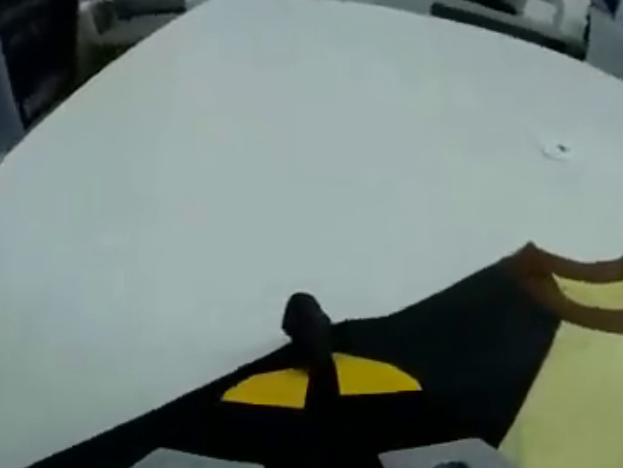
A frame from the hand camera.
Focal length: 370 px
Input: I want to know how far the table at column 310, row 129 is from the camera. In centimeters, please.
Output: 26.2 centimeters
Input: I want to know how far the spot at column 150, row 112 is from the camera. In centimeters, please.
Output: 26.4 centimeters
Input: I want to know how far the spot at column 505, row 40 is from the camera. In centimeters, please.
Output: 65.3 centimeters
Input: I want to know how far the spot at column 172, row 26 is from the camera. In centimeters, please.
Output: 46.1 centimeters
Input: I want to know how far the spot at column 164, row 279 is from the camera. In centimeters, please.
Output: 15.8 centimeters
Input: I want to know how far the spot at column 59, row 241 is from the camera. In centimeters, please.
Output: 16.3 centimeters
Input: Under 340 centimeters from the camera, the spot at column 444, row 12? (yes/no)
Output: yes
